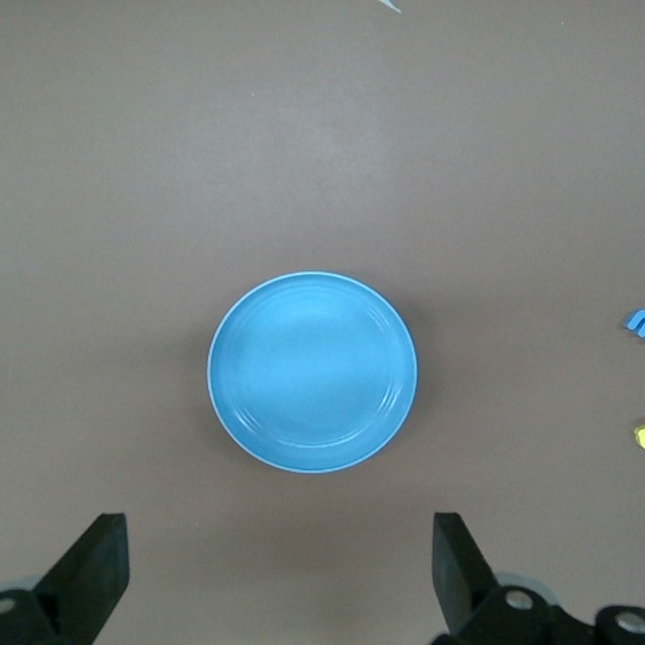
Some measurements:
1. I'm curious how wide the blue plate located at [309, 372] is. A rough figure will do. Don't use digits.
twenty centimetres
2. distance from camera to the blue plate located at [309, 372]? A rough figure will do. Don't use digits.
fifty-one centimetres
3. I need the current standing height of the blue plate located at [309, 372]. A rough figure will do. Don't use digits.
two centimetres
